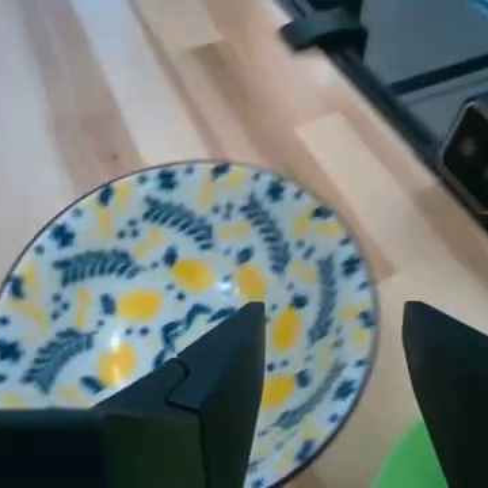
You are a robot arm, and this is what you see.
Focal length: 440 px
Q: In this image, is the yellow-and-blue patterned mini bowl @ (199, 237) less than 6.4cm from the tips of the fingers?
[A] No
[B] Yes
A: A
